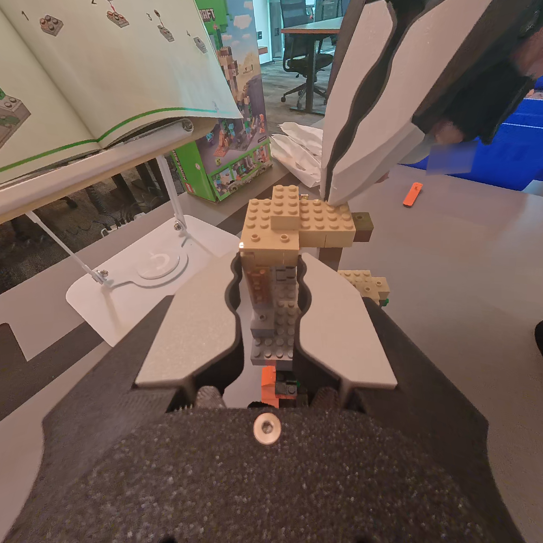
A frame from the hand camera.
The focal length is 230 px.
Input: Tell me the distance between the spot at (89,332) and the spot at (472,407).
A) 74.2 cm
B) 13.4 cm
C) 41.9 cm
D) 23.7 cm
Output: C) 41.9 cm
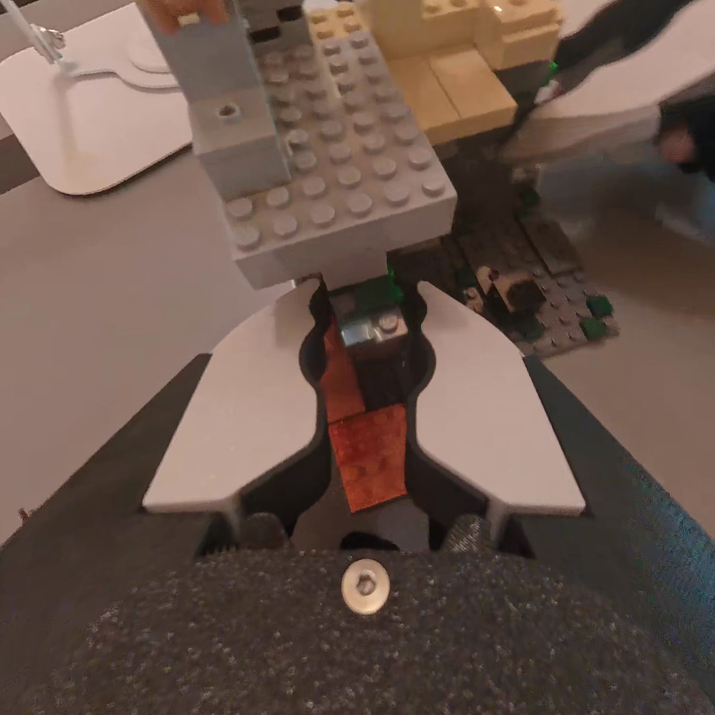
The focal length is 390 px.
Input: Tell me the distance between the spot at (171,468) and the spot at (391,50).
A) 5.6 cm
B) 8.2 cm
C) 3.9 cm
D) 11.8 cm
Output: D) 11.8 cm
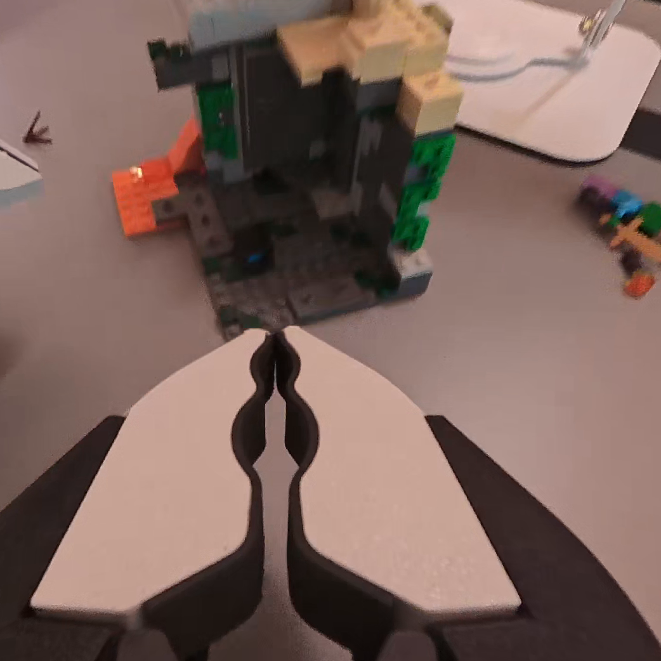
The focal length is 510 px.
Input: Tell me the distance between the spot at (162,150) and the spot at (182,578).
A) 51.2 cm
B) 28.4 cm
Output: B) 28.4 cm
